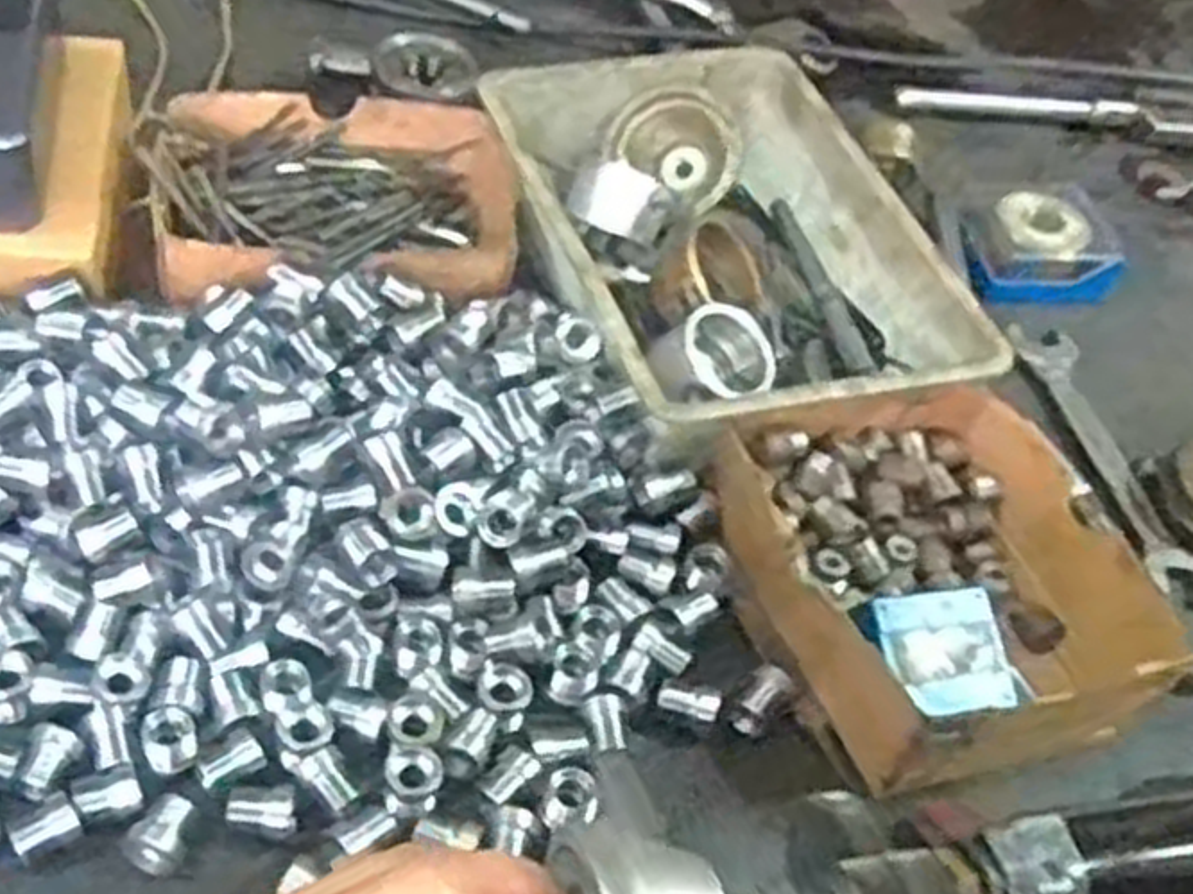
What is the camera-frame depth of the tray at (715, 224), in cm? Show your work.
Edges: (482, 81), (1011, 367)
True size across the view ≈ 29.2 cm
Size in the image = √((1011 - 482)² + (367 - 81)²) = 601 px
Focal length ≈ 1330 px
Distance from the camera = focal length × true size / size in the image = 1330 × 29.2 / 601 = 64.6 cm
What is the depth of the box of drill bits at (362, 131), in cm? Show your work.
Edges: (149, 196), (518, 196)
True size across the view ≈ 18.3 cm
Size in the image = 518 - 149 = 369 px
Distance from the camera = focal length × true size / size in the image = 1330 × 18.3 / 369 = 66.0 cm
